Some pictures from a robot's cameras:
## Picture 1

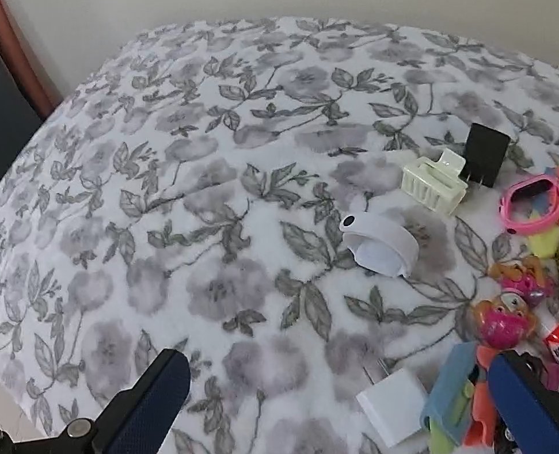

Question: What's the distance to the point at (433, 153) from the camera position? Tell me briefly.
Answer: The camera is 12.4 in from the point at (433, 153).

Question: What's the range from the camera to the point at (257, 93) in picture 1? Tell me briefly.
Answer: That's 17.0 in.

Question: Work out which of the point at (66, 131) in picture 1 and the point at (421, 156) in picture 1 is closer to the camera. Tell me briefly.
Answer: The point at (421, 156) in picture 1 is closest.

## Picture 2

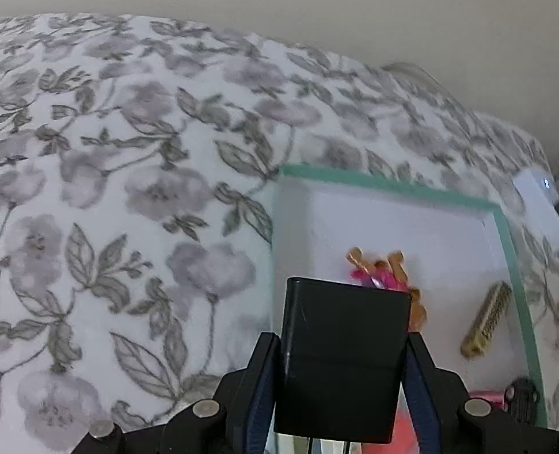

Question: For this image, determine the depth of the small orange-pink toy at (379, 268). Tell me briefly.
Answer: It's roughly 10.2 in from the lens.

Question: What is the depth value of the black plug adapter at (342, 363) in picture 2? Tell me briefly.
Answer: That's 3.8 in.

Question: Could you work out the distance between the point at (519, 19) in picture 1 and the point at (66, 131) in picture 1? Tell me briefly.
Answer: Best guess: 29.6 in.

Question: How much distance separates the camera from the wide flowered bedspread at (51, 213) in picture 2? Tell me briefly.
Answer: About 10.4 in.

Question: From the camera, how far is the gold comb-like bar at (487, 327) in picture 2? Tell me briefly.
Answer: Approximately 9.8 in.

